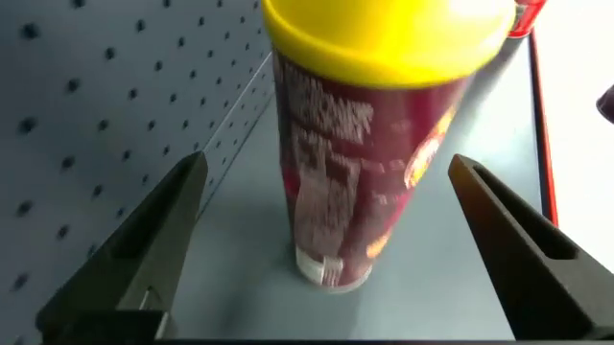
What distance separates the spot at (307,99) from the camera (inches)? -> about 3.8in
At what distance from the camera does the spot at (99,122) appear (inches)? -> about 6.5in
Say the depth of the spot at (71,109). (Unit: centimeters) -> about 14.9cm
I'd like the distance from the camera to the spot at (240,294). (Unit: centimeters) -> about 24.2cm
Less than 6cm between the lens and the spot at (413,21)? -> no
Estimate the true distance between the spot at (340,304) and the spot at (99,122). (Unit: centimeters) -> about 19.6cm
